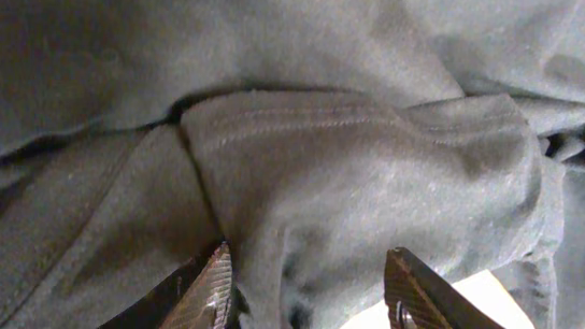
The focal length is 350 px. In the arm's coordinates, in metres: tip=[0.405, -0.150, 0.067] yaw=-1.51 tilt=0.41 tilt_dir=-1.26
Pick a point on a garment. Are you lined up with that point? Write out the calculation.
Garment: at (325, 102)
Spot straight below the gripper: (290, 232)
Error right in the image ~ 0.020 m
Error up in the image ~ 0.034 m
Image right, in the arm's axes = (cos(yaw), sin(yaw)) = (cos(-1.51), sin(-1.51)) = (0.061, -0.998)
Image up, in the arm's axes = (-sin(yaw), cos(yaw)) = (0.998, 0.061)
Move = error right * image right + error up * image up = 0.020 * (0.061, -0.998) + 0.034 * (0.998, 0.061) = (0.035, -0.018) m
Goal = tip + move = (0.405, -0.150) + (0.035, -0.018) = (0.440, -0.168) m
Length of the move = sqrt(0.035**2 + (-0.018)**2) = 0.039 m
Lined up (within 0.02 m)? 0.039 >= 0.02, so no
